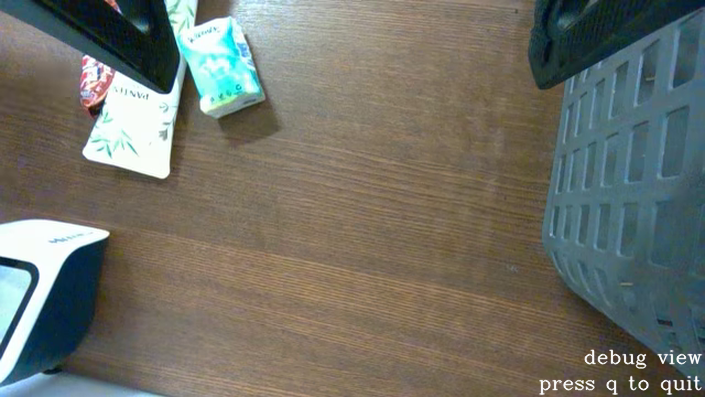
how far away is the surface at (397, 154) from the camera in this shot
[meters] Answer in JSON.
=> {"value_m": 0.318}
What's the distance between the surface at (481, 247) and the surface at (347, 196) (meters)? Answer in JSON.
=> {"value_m": 0.125}
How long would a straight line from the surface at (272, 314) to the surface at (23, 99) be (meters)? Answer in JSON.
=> {"value_m": 0.328}
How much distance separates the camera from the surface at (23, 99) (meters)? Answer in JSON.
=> {"value_m": 0.353}
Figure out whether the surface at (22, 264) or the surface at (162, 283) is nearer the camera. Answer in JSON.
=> {"value": "surface at (22, 264)"}
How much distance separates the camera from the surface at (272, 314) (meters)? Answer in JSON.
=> {"value_m": 0.327}
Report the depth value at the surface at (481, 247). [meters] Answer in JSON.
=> {"value_m": 0.310}
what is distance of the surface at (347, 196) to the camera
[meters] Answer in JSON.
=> {"value_m": 0.322}
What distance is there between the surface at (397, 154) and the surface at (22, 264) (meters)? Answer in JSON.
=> {"value_m": 0.314}
